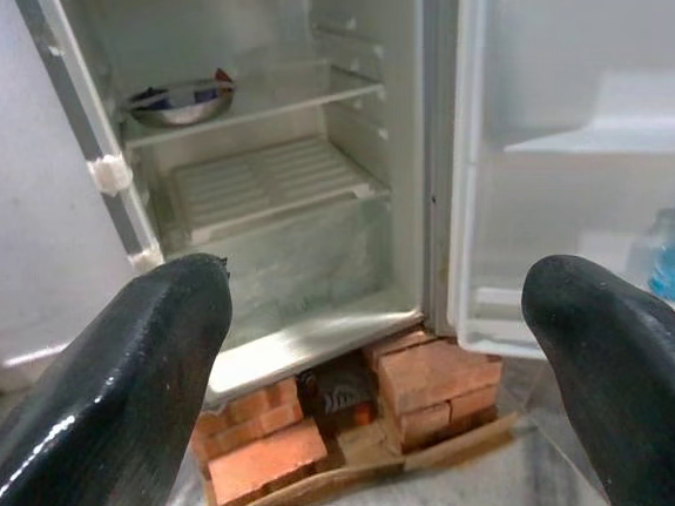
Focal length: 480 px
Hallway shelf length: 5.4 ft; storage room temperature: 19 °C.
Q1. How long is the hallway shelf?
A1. The hallway shelf is 5.4 ft long.

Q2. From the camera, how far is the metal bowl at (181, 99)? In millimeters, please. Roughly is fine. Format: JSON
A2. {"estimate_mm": 648}

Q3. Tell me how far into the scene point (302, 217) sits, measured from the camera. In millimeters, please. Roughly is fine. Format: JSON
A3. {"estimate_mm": 777}

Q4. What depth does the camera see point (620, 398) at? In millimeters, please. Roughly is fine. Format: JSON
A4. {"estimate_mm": 71}

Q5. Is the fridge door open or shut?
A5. Open

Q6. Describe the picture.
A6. Two black gripper fingers point toward an open, nearly empty appliance with shelves, with reddish bricks beneath it.

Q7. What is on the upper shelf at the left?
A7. A metal bowl

